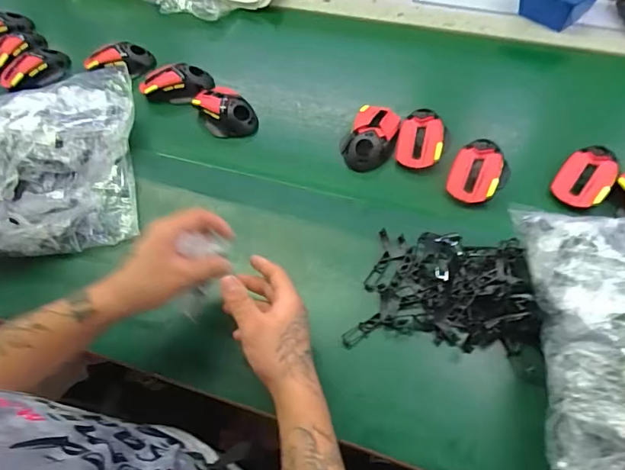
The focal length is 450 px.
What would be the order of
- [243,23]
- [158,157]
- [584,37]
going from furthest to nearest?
1. [243,23]
2. [584,37]
3. [158,157]

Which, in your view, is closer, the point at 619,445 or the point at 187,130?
the point at 619,445

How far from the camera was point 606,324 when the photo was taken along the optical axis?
0.404 metres

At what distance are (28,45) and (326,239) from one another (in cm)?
63.8

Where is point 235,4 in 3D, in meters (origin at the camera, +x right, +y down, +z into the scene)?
(-0.144, -0.433, 0.856)

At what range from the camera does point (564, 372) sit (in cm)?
42.1

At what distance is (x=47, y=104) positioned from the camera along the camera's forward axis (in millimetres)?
625

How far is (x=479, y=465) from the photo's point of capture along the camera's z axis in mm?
466

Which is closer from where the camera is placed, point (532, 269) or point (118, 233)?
point (532, 269)

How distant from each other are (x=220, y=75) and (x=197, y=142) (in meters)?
0.219

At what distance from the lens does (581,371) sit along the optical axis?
40.6 centimetres

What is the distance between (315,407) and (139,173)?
1.416 feet

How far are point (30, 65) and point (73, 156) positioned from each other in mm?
273

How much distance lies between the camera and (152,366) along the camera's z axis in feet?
1.735

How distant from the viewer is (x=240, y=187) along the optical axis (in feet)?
2.177

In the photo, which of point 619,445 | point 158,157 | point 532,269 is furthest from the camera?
point 158,157

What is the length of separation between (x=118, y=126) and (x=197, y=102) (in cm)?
12.6

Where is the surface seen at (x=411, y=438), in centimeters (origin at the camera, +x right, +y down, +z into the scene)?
(10.7, 21.9, 49.1)

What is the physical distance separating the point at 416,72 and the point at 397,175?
10.18 inches

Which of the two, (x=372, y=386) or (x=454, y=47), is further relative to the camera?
(x=454, y=47)

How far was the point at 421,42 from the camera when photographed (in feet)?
2.671

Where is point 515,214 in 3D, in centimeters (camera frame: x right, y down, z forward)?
(23.5, -2.3, 52.6)

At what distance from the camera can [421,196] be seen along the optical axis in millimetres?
632
